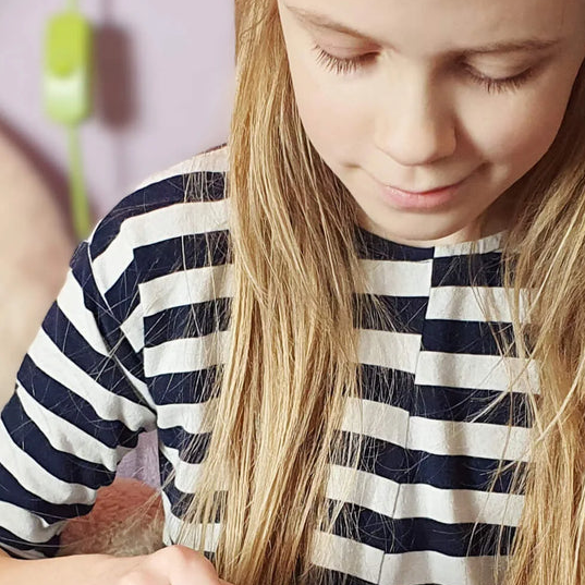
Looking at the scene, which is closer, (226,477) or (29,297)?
(226,477)

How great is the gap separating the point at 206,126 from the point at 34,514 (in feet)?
1.14

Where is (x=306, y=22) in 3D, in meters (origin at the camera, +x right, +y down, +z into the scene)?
(0.01, -0.11, 0.57)

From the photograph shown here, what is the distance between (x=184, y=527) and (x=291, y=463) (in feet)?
0.23

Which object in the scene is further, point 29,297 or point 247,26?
point 29,297

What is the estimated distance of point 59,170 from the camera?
38.2 inches

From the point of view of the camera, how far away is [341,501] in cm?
67

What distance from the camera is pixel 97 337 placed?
0.68m

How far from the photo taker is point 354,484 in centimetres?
67

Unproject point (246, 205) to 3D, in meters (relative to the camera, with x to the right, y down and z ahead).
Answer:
(-0.02, -0.04, 0.66)

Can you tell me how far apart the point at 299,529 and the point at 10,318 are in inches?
12.7

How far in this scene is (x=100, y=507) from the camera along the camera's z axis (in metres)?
0.76

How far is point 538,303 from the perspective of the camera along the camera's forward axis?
67 cm

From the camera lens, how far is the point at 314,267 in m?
0.66

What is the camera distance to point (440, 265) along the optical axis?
26.5 inches

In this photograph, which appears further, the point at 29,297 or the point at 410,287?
the point at 29,297

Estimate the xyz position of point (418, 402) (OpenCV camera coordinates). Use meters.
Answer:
(0.06, 0.05, 0.67)

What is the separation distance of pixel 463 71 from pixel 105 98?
1.44 ft

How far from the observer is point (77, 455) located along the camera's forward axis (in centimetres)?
69

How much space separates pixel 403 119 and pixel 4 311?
16.9 inches

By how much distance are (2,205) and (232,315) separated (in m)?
0.31
